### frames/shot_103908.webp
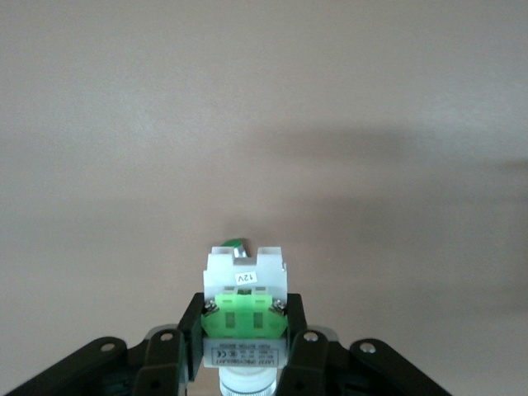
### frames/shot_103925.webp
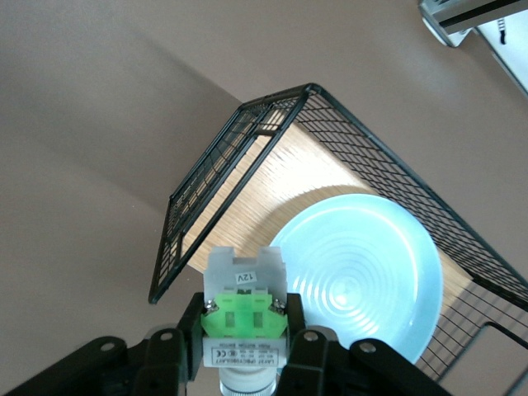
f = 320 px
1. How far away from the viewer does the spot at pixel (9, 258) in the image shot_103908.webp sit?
approximately 35.8 centimeters
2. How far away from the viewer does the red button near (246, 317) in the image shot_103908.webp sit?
approximately 13.8 centimeters
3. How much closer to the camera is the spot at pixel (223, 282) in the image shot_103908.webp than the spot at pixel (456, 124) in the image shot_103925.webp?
32.9 centimeters
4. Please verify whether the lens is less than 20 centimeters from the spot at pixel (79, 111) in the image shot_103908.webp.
no
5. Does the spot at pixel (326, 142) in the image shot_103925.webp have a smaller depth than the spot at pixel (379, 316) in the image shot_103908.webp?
yes
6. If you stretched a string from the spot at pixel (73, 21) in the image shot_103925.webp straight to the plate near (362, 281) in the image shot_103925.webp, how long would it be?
approximately 40.8 centimeters
